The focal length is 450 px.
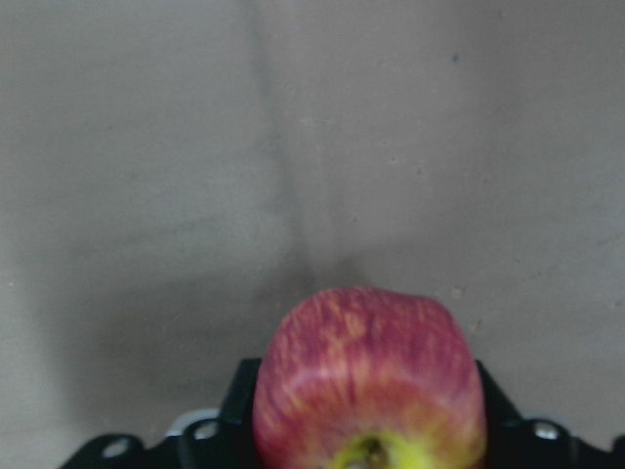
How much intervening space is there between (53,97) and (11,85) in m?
0.014

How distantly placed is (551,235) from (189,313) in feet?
0.407

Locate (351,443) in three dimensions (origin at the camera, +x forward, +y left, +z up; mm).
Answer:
(101, -8, -46)

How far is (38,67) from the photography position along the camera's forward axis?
0.478 ft

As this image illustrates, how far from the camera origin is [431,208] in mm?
149

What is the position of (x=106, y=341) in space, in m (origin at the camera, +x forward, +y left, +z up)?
(0.159, 0.073, -0.037)

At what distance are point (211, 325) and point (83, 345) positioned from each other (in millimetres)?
46

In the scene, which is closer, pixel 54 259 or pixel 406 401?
pixel 406 401

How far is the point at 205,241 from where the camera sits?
0.152 m

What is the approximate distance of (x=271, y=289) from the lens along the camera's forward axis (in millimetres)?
154

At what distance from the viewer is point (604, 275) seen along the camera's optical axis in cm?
15.1

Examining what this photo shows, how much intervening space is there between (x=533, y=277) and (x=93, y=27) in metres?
0.164

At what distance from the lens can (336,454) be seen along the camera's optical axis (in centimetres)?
10.1

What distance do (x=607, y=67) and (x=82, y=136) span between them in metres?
0.169

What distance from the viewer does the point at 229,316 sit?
0.156 m

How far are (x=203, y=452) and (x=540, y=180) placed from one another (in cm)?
12.7

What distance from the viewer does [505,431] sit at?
0.354ft

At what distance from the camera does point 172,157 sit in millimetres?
149

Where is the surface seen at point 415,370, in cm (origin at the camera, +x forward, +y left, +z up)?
(10.0, -2.2, -3.0)

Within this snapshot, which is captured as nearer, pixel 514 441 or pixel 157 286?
pixel 514 441

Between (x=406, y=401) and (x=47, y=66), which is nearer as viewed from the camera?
(x=406, y=401)
